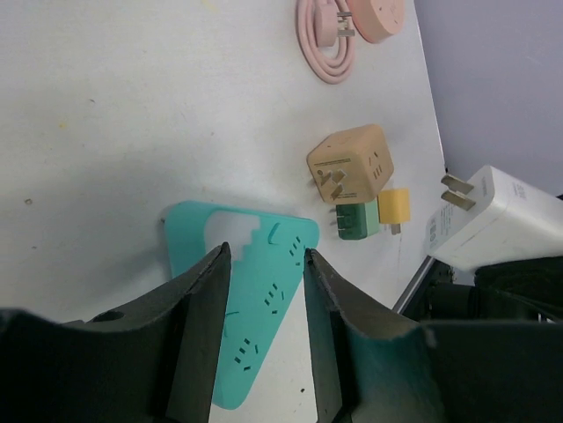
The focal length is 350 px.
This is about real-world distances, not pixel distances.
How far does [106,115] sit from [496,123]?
2.150 feet

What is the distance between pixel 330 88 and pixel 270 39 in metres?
0.09

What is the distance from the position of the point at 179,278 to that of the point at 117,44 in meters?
0.17

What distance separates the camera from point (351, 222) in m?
0.35

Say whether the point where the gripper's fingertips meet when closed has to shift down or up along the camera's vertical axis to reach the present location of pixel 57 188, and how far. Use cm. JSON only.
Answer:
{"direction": "up", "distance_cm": 3.1}

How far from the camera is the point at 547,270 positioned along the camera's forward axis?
164 millimetres

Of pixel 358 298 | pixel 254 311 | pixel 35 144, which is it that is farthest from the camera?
pixel 254 311

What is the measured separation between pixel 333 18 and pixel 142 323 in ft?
1.05

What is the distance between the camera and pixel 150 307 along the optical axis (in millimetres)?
81

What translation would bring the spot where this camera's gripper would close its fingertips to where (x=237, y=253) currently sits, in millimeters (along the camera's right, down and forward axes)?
(-20, 6, 58)

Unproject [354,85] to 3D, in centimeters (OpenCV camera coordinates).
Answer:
(8.8, -15.1, 40.2)

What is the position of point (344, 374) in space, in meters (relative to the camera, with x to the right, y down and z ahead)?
(0.012, 0.029, 0.063)

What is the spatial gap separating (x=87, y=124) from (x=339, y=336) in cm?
18.6

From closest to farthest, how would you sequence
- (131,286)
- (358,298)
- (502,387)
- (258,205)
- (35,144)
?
(502,387) → (358,298) → (35,144) → (131,286) → (258,205)

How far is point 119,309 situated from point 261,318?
165mm

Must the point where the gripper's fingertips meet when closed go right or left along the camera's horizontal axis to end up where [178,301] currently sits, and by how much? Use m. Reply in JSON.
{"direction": "left", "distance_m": 0.019}

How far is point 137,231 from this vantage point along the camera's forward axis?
0.21 meters

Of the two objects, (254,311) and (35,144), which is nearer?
(35,144)

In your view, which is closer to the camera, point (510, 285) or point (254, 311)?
point (510, 285)

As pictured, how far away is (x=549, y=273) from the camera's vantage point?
0.16m

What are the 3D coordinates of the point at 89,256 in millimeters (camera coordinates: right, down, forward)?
(-105, 24, 188)

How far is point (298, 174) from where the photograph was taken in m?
0.32

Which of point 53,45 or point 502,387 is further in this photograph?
point 53,45

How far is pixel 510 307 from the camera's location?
0.41m

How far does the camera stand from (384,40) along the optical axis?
466mm

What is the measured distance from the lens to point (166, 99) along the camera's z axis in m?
0.23

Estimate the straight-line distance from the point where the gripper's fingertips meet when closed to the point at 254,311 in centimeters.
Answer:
9.3
